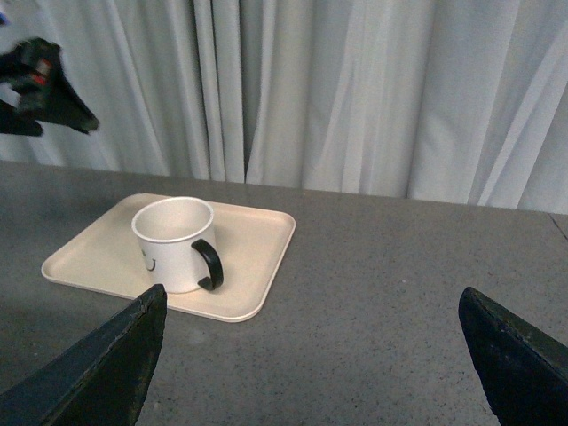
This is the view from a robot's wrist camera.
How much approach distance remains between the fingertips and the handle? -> 25.6 centimetres
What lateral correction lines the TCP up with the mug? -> left: 16.0 centimetres
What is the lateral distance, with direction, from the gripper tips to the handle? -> left: 10.0 centimetres
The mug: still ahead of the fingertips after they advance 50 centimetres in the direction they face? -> no
